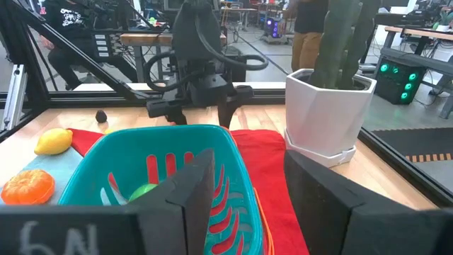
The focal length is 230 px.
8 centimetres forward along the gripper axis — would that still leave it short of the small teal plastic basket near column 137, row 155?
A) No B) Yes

B)

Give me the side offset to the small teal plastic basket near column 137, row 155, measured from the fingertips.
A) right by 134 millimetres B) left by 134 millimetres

B)

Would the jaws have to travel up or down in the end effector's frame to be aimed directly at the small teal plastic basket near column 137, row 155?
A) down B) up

A)

